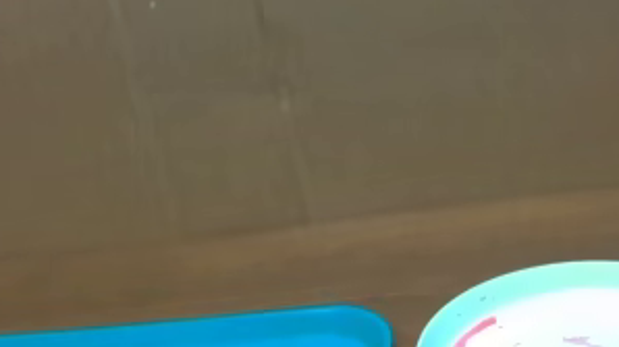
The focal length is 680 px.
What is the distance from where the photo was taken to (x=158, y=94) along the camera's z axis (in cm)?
64.8

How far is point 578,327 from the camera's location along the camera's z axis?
0.392 m

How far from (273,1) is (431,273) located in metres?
0.268

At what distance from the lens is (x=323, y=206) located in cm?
65.0

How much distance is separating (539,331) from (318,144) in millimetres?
294

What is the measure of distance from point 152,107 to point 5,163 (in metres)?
0.188

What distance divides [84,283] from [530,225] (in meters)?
0.411

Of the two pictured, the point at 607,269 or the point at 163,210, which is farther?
the point at 163,210

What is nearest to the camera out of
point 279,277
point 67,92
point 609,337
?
point 609,337

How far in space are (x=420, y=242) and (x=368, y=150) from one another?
103 millimetres

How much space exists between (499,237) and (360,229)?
0.133 metres

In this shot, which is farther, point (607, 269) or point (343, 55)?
point (343, 55)

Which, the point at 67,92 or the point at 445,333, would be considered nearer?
the point at 445,333

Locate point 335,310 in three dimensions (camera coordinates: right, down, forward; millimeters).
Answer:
(18, 96, 463)

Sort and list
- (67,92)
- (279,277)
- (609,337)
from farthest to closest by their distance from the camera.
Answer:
(67,92), (279,277), (609,337)

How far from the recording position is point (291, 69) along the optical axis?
24.04 inches

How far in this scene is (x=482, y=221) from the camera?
578 mm

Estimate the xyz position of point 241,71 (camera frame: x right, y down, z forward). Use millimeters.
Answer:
(-61, -91, 622)

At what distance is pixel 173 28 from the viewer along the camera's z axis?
622mm

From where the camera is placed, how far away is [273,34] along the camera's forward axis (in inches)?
23.75

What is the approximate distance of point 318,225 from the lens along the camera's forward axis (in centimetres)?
64.7

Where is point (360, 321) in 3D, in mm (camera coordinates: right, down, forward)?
(35, 101, 452)

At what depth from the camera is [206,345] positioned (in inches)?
18.93
